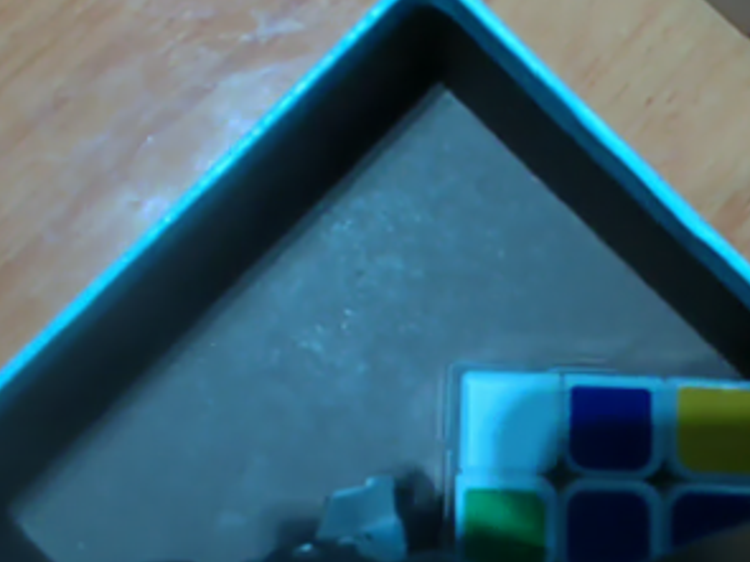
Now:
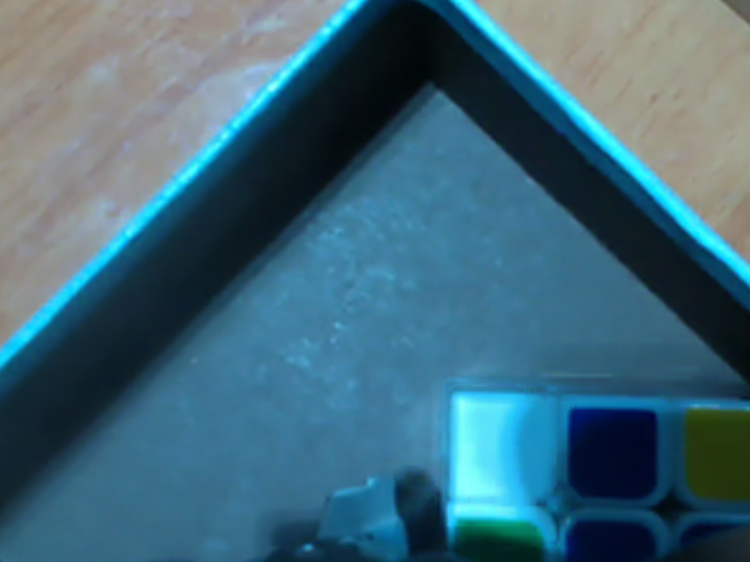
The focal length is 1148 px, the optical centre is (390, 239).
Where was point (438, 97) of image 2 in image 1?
[446, 97]
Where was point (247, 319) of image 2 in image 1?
[264, 305]
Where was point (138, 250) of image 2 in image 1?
[174, 236]
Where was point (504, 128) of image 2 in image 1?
[509, 127]
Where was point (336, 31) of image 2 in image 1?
[362, 35]
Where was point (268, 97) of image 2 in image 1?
[298, 95]
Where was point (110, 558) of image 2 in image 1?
[132, 531]
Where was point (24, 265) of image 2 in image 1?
[51, 253]
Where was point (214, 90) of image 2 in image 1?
[234, 88]
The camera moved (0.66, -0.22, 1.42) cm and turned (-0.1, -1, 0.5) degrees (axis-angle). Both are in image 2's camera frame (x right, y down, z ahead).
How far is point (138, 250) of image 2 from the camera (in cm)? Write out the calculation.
Match in image 1: (174, 236)
Lens distortion: small
With the camera's turn undone = (174, 236) rotated by (0.1, 1, -0.5) degrees = (195, 236)
Parallax in x = 195 - 138 = 57 px
Pixels from centre = 195 - 390 = -195 px
Depth = (focal length * move right - pixels from centre * move ahead) / parallax = (1148 * 0.66 - (-195) * 1.42) / 57 = (757.68 - (-276.9)) / 57 = 1034.58 / 57 = 18.2 cm
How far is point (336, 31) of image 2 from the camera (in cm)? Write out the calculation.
Match in image 1: (362, 35)
Lens distortion: small
With the camera's turn undone = (362, 35) rotated by (0.1, 1, -0.5) degrees = (380, 33)
Parallax in x = 380 - 336 = 44 px
Pixels from centre = 380 - 390 = -10 px
Depth = (focal length * move right - pixels from centre * move ahead) / parallax = (1148 * 0.66 - (-10) * 1.42) / 44 = (757.68 - (-14.2)) / 44 = 771.88 / 44 = 17.5 cm
